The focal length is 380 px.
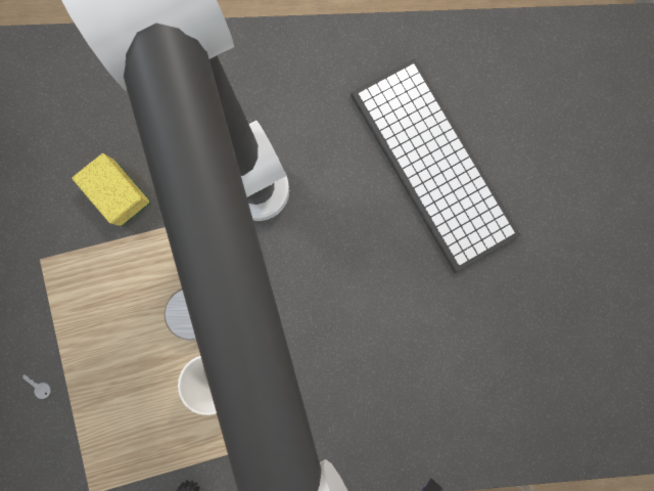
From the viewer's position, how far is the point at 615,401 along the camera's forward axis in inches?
25.37

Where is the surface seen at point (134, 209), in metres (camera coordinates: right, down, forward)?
(-0.312, -0.059, 0.617)

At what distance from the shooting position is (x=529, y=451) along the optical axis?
633 millimetres

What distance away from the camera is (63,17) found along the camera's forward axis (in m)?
1.584

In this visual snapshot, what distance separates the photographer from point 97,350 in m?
0.619

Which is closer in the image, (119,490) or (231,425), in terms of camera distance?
(231,425)

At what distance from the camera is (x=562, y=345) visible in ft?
2.129

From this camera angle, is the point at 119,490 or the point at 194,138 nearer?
the point at 194,138

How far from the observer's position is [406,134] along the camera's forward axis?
2.147 ft

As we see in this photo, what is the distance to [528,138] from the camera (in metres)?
0.677

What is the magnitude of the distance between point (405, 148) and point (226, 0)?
1420 mm

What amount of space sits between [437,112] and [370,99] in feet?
0.391

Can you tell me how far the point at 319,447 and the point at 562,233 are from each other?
55.2 cm

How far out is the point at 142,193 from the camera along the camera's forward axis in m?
0.631

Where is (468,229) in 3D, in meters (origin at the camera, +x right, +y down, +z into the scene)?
(0.239, -0.027, 0.642)

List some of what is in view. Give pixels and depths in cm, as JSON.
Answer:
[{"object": "sponge", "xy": [111, 190], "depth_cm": 60.2}, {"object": "key", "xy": [39, 388], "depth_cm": 61.0}]

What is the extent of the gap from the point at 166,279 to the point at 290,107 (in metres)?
0.362

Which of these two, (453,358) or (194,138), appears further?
(453,358)
